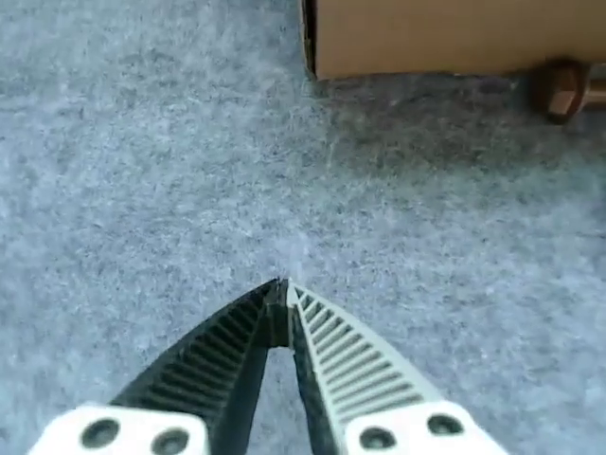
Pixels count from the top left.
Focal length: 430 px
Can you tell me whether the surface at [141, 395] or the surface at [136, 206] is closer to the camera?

the surface at [141, 395]

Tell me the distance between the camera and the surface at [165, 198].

14.6 cm

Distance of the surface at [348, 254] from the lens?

14.1 cm

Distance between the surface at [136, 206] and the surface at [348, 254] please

7.4 cm

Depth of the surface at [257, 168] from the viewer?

14.7 cm

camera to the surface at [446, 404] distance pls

7.7 cm

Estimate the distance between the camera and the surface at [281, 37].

15.4 cm

